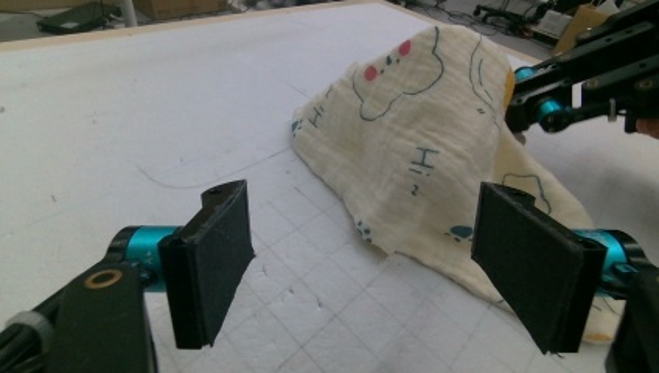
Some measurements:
Q1. Would the spot at (317,226) be farther from the viewpoint than the spot at (55,34)? (yes/no)
A1. No

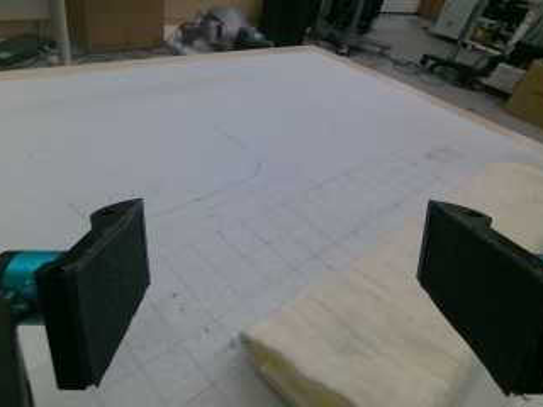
Q2. Would the spot at (250,55) be farther from the viewpoint than the spot at (426,382)? (yes/no)
A2. Yes

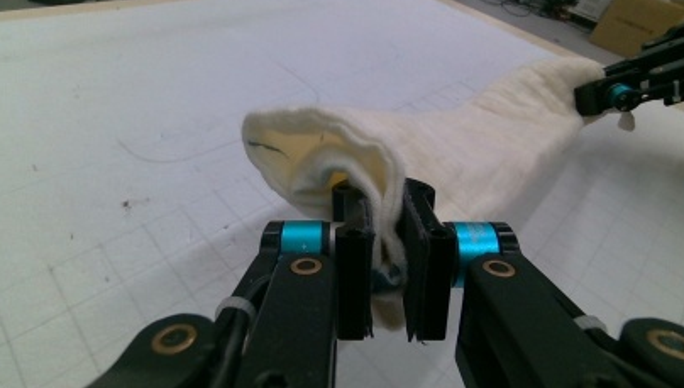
Q3. Would the spot at (132,88) be farther from the viewpoint than the spot at (105,258)? (yes/no)
A3. Yes

